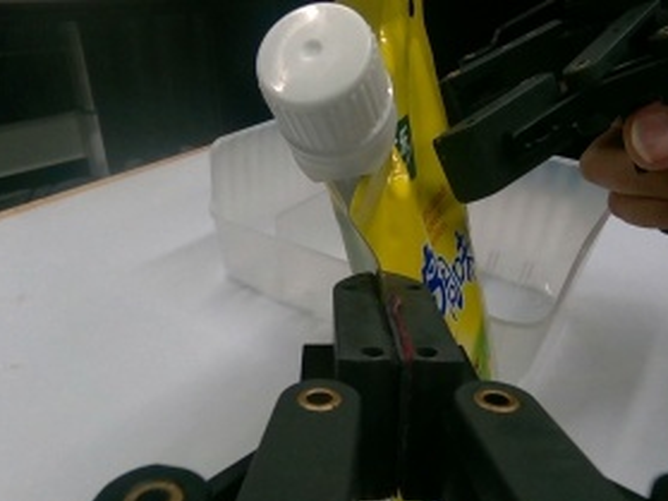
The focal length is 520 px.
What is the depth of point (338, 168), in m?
0.11
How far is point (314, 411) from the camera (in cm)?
6.8
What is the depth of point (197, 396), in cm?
27.3
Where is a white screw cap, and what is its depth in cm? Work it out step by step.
Location: (326, 82)
Edge pixels: (273, 112), (386, 73)
Size in pixels = √((386 − 273)² + (112 − 73)²) = 120 px
Physical size ≈ 2.2 cm
Distance from the camera = focal length × physical size / size in pixels = 520 × 2.2 / 120 = 9.5 cm
